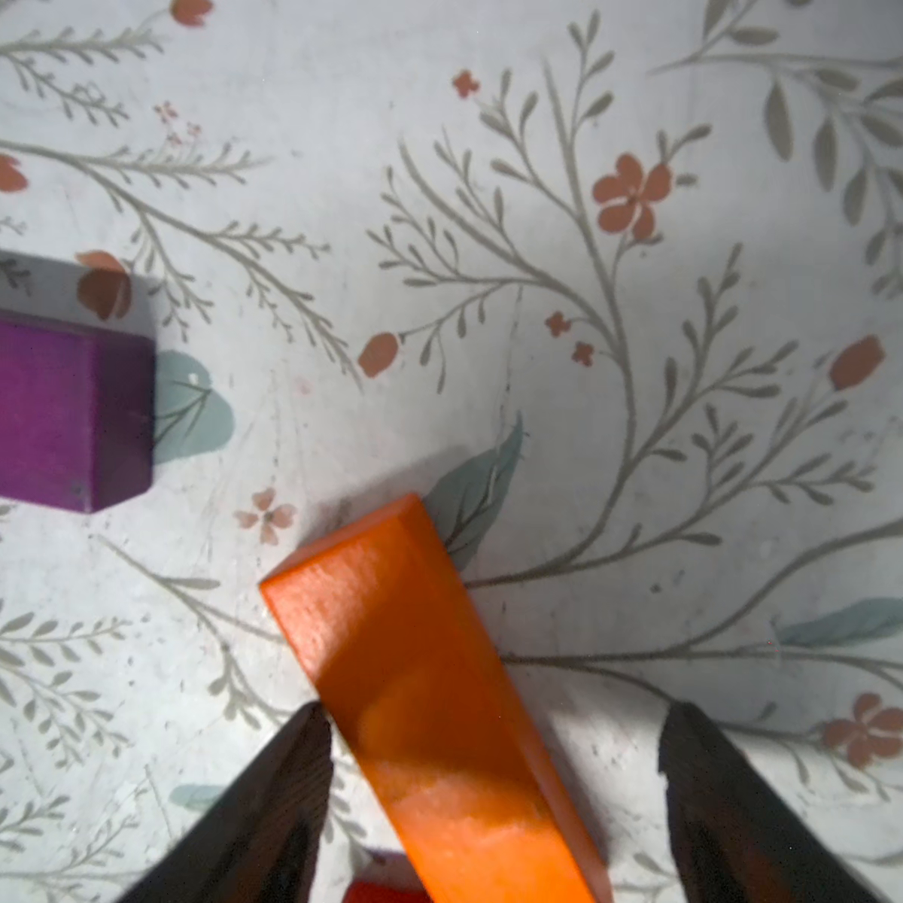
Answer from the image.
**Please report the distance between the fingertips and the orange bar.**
36 millimetres

